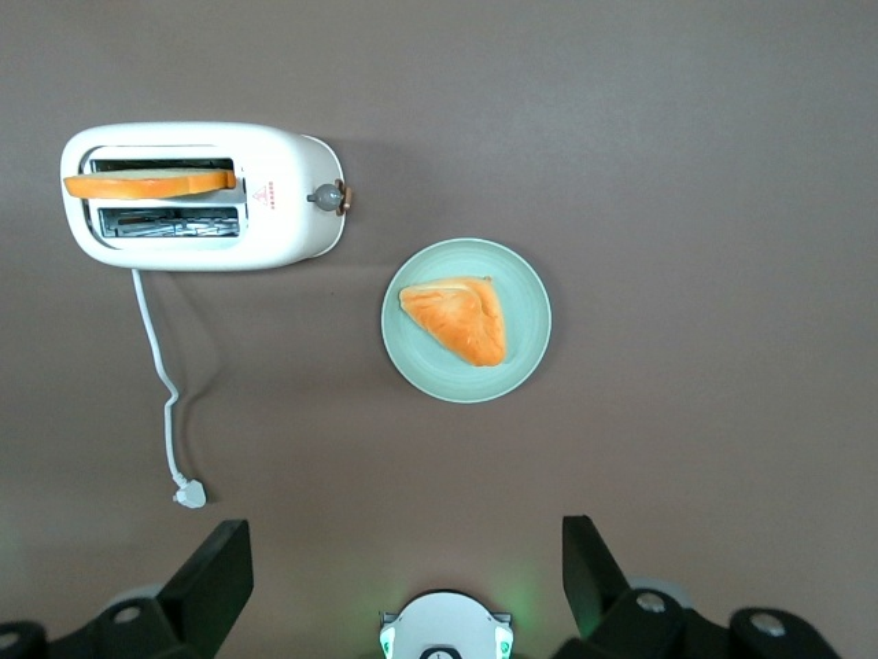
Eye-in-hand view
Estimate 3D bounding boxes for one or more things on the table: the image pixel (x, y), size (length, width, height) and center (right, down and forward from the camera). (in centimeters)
- light green plate: [430, 368]; [19.7, 19.5, 1.6]; [3.2, -0.8, 63.5] cm

